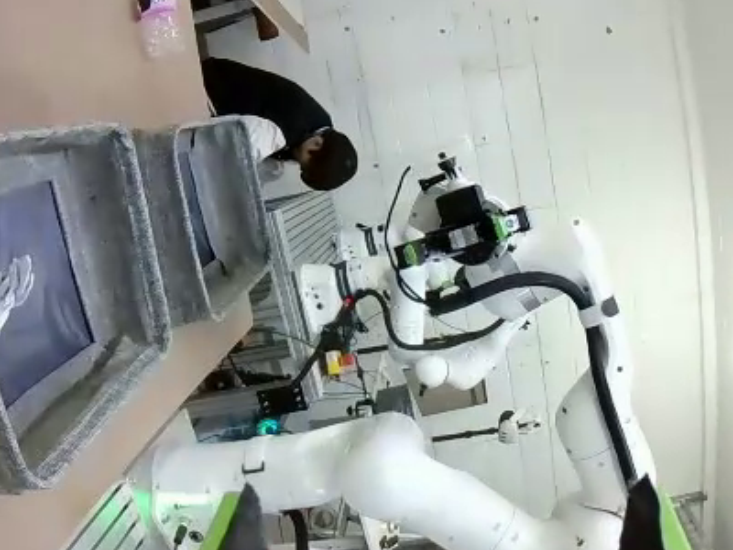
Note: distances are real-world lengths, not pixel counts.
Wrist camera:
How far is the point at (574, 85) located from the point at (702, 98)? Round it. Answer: roughly 2 feet
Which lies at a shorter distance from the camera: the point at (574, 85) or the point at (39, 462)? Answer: Looks like the point at (39, 462).
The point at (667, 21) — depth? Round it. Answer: 11 feet or so.
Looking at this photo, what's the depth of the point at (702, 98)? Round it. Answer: I'd estimate 10 feet.
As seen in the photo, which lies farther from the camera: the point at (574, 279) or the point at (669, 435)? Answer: That's the point at (669, 435).
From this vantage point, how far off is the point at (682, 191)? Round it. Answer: Estimated at 11 feet.
